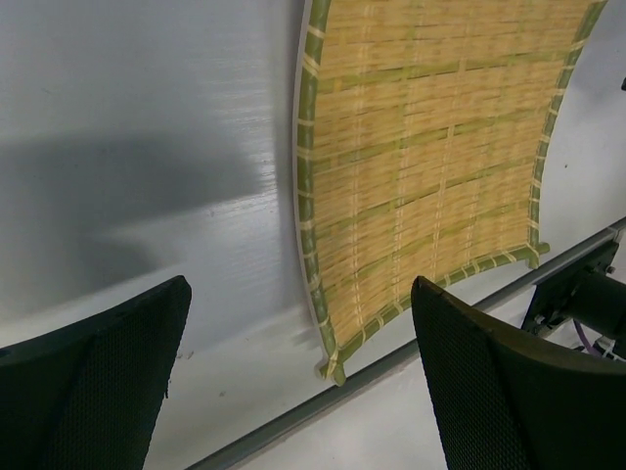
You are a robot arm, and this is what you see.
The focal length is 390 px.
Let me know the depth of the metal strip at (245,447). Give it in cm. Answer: 23.5 cm
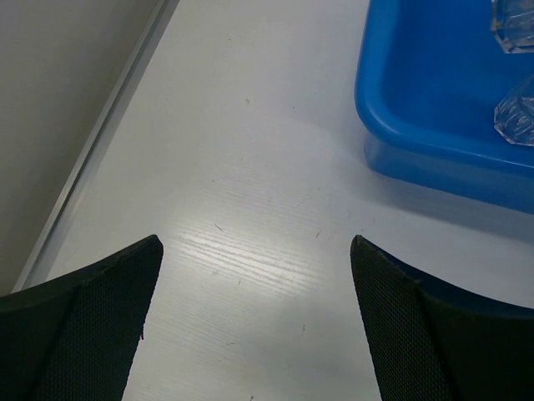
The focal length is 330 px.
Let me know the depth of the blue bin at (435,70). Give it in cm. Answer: 41.5 cm
